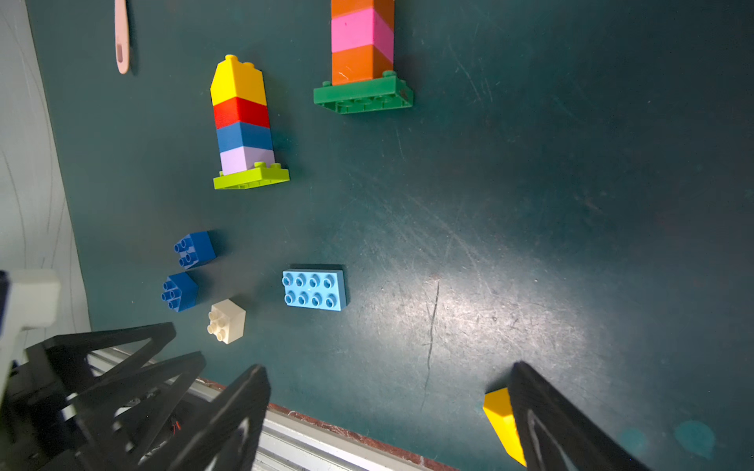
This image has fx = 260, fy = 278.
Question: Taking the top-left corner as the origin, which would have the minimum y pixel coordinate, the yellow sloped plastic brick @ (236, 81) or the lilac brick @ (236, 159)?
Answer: the yellow sloped plastic brick

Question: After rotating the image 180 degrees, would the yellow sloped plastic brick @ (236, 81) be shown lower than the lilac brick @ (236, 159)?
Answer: yes

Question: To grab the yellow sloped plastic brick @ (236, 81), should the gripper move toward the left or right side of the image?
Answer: left

